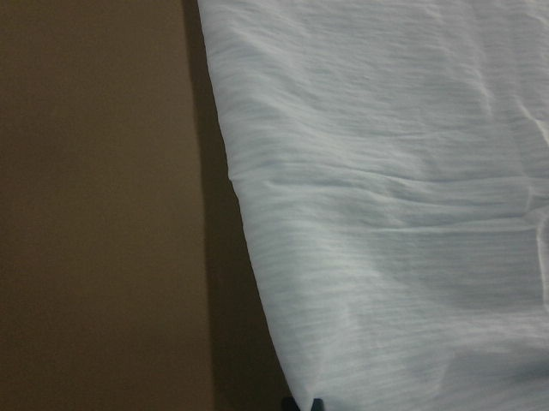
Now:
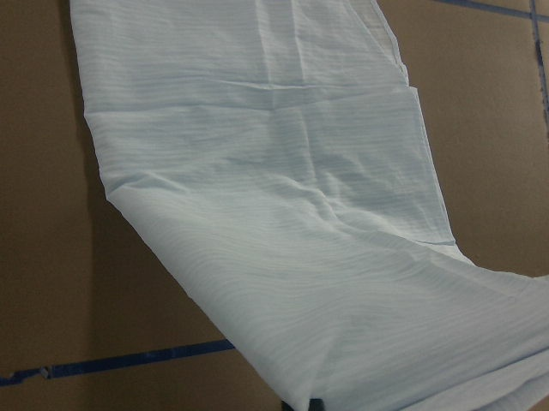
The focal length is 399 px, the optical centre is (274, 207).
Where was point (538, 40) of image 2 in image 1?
out of view
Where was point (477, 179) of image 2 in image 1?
out of view
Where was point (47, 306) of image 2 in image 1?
out of view
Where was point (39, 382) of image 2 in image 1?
out of view
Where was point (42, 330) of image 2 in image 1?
out of view
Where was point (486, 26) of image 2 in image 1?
out of view
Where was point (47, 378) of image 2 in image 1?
out of view
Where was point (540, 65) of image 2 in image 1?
out of view
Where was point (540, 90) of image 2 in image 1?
out of view
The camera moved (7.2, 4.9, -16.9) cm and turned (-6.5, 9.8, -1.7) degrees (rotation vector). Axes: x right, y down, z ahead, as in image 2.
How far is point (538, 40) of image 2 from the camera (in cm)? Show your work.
Match in image 1: out of view, so can't triangulate
Estimated depth ≈ 57.9 cm
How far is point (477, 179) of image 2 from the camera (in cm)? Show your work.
Match in image 1: out of view, so can't triangulate
Estimated depth ≈ 50.7 cm
